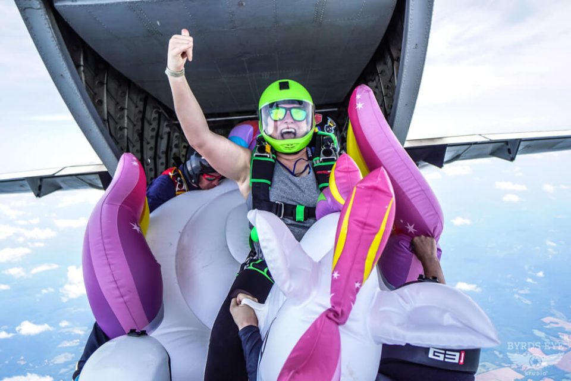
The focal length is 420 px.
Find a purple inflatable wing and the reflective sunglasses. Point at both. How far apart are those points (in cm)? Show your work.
Purple inflatable wing: at (404, 186), depth ~ 133.5 cm
Reflective sunglasses: at (284, 111), depth ~ 153.4 cm
Offset in the image plane ~ 47.5 cm
Depth offset = 153.4 - 133.5 = 19.9 cm
Total distance = sqrt(offset in the image plane**2 + depth offset**2) = sqrt(47.5**2 + 19.9**2) = 51.5 cm
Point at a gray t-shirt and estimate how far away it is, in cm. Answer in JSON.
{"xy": [292, 196], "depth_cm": 156.5}
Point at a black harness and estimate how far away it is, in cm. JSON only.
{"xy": [269, 163], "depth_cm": 154.5}
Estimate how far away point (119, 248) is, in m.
1.415
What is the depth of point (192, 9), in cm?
181.6
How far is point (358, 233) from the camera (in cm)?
92.7
